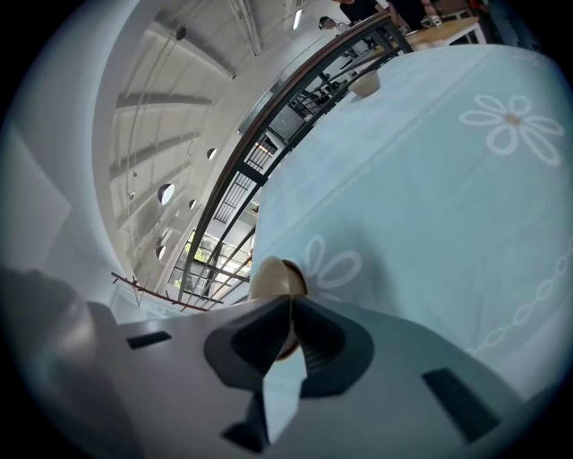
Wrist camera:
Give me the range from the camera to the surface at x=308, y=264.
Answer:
196 millimeters
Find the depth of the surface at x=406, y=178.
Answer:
128 millimeters
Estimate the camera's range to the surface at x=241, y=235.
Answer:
6849 millimeters
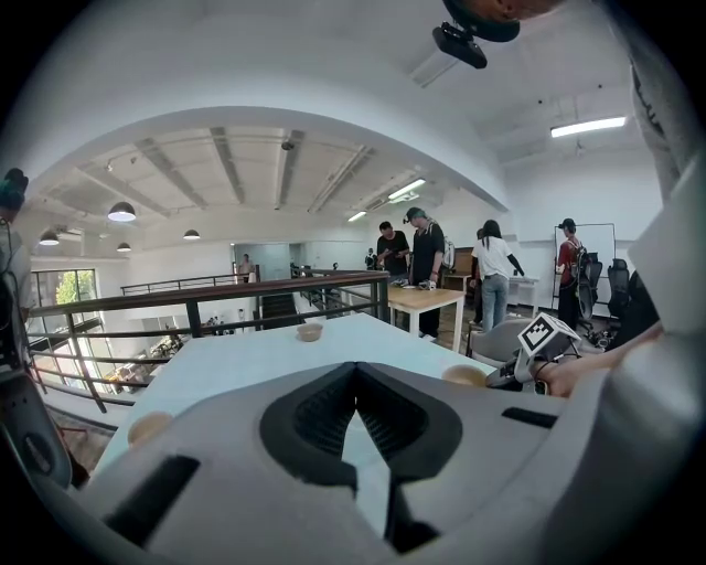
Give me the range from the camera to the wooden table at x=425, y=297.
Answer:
1490 millimeters
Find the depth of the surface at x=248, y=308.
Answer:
3887 millimeters
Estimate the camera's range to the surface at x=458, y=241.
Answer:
3914 millimeters
